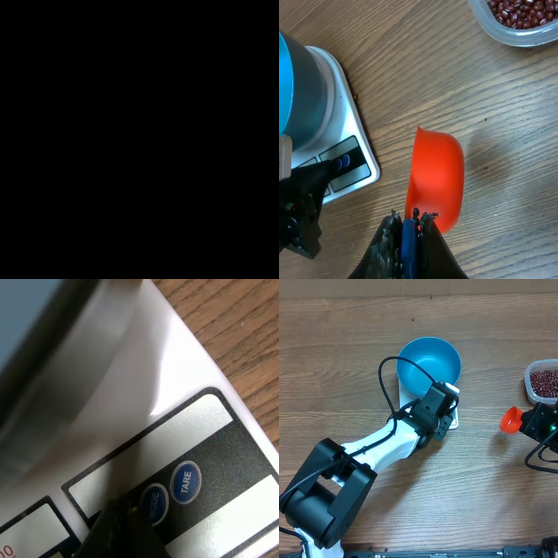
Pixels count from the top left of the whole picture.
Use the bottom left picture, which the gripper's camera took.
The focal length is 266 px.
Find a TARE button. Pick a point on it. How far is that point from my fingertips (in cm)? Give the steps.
Where the fingertips would meet: at (123, 514), depth ≈ 9.5 cm
TARE button: at (185, 483), depth ≈ 9.6 cm
Forward = object depth - fingertip depth = 9.6 - 9.5 = 0.1 cm
Right of the fingertips ≈ 2.2 cm
Down from the fingertips ≈ -1.1 cm
Distance = √(forward² + right² + down²) = √(0.1² + 2.2² + (-1.1)²) = 2.5 cm
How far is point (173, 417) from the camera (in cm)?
9.7
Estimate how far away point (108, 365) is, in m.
0.100
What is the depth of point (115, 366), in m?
0.100
